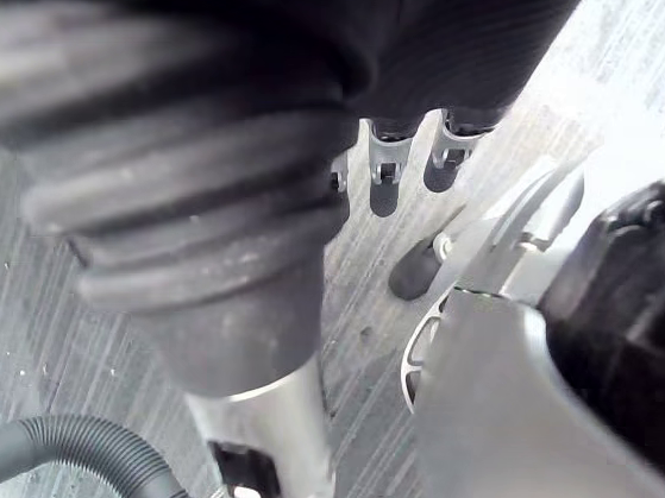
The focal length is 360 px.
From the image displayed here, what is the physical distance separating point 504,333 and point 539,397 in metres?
0.021

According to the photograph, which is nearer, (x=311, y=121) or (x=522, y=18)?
(x=311, y=121)

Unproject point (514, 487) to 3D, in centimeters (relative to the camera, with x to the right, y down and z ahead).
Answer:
(3.9, 5.2, 7.8)

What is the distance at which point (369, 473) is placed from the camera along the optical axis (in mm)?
585

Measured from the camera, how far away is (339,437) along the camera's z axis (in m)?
0.589

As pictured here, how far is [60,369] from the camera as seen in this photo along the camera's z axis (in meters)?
0.677

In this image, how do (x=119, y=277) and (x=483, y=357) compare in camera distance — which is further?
(x=483, y=357)

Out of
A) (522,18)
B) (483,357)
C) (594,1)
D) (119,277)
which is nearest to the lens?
(119,277)

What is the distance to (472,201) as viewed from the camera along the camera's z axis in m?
0.560

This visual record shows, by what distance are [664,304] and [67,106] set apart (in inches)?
3.83

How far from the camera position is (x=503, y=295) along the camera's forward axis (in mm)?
124

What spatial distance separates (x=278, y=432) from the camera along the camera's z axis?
0.196 ft

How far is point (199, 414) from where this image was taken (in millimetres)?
59

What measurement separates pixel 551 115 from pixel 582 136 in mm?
52

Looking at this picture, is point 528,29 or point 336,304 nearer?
point 528,29

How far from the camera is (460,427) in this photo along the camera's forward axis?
10.2 cm

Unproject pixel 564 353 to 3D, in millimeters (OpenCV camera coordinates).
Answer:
(51, 23, 81)

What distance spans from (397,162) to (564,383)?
155mm

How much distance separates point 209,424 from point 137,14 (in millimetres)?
59

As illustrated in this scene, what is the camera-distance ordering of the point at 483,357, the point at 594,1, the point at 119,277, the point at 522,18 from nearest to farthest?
the point at 119,277 < the point at 522,18 < the point at 483,357 < the point at 594,1

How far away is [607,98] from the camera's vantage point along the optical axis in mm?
540

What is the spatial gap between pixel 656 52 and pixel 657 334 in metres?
0.676

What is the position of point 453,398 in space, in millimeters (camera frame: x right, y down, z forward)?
(37, 46, 110)
